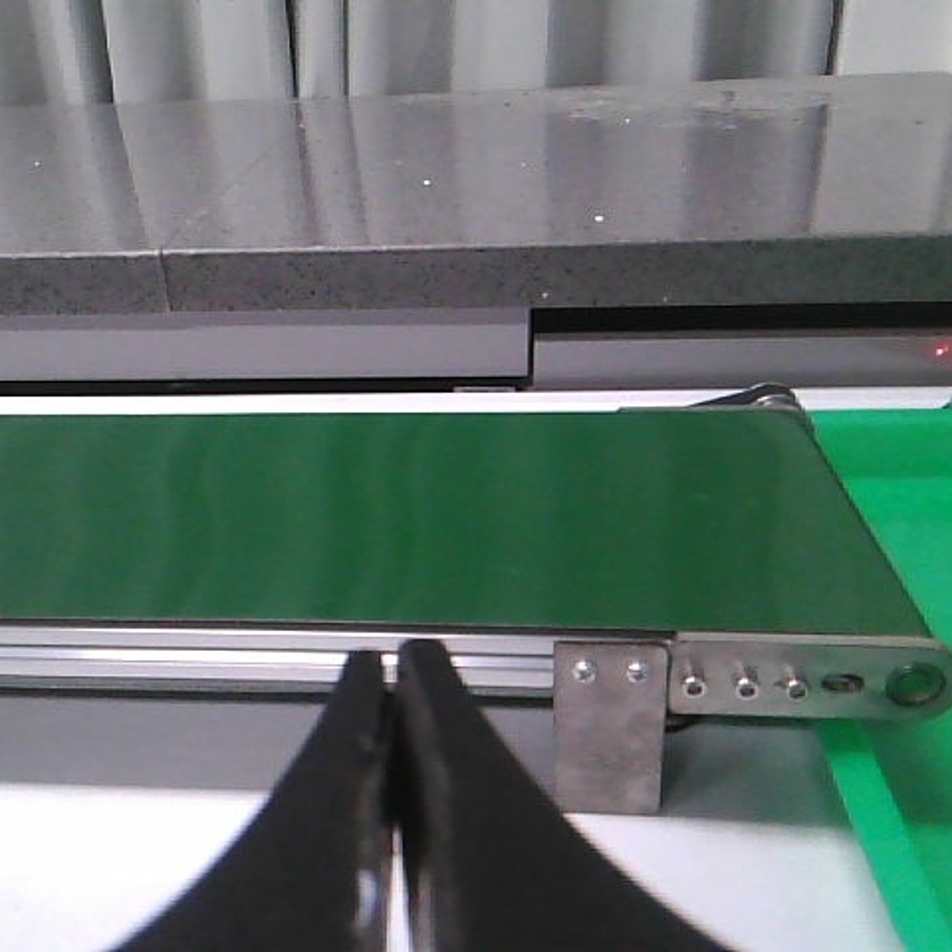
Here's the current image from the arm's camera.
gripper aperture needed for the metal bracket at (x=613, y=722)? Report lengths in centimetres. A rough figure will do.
3 centimetres.
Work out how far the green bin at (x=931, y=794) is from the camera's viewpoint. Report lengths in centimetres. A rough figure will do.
31 centimetres.
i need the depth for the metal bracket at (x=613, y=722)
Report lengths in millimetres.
301 millimetres.
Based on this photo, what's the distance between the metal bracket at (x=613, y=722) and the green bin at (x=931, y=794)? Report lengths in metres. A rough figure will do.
0.11 metres.
